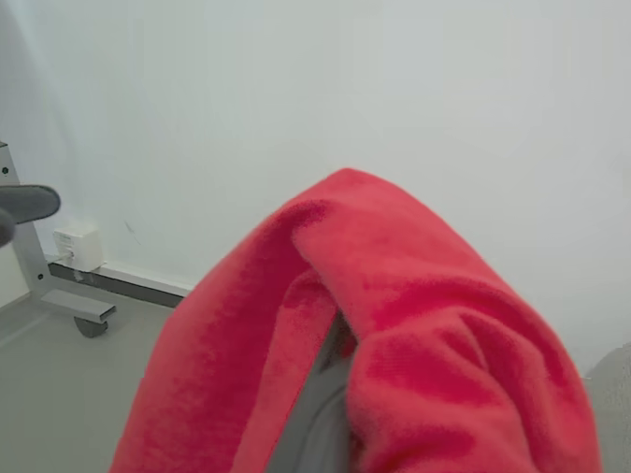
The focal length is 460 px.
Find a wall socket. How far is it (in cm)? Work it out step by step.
Pixel: (78, 246)
Endpoints: (73, 222), (85, 272)
Size in the image = sqrt((85 - 73)^2 + (272 - 222)^2) = 51 px
True size: about 10.9 cm
Depth = focal length * true size / size in the image = 460 * 10.9 / 51 = 98.3 cm
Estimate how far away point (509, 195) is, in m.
0.645
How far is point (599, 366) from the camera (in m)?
0.468
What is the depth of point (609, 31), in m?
0.517
